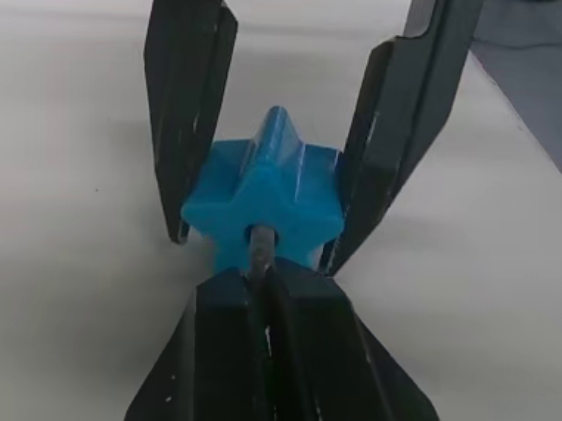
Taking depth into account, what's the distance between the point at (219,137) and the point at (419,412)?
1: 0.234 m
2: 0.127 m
2
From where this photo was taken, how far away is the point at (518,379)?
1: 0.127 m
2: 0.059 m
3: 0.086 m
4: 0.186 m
1
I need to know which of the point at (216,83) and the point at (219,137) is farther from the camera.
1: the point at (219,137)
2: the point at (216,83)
1
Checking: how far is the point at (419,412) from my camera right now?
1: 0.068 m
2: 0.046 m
1
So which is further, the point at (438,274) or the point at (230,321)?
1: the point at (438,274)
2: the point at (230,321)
1
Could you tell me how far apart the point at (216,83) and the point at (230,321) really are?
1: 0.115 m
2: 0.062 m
2
